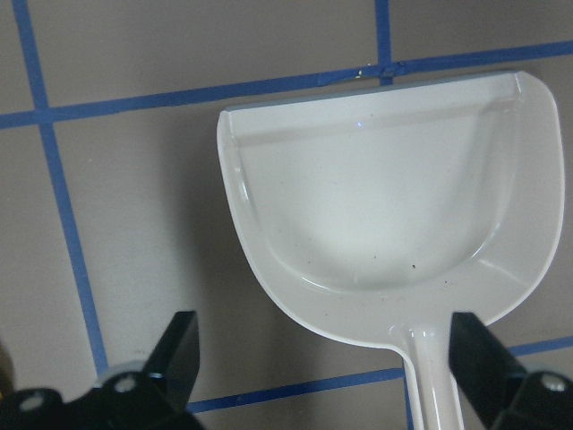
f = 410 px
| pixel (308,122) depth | 29 centimeters |
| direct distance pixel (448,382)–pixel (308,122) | 20 centimeters |
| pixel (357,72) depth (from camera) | 29 centimeters |
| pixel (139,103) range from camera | 28 centimeters |
